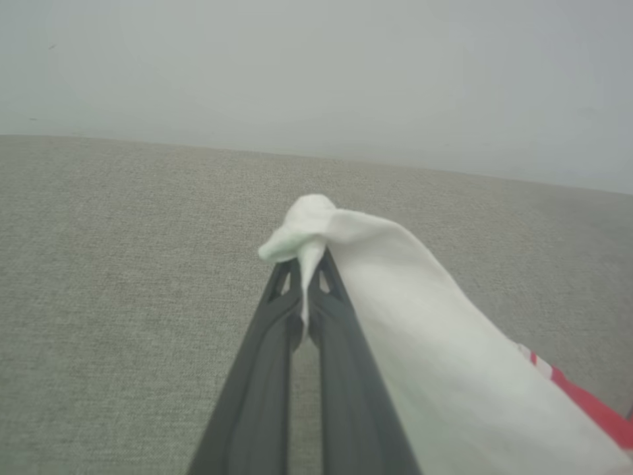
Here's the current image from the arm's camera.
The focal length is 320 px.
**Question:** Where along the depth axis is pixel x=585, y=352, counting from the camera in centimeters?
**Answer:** 21.3

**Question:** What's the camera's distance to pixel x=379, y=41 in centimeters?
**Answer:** 44.8

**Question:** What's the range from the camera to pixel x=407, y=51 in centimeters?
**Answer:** 46.0

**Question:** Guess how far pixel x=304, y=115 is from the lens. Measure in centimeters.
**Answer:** 51.1

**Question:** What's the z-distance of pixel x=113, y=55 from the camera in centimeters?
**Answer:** 44.0

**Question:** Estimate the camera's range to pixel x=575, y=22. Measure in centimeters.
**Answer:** 44.5

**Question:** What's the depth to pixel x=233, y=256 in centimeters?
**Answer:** 23.3

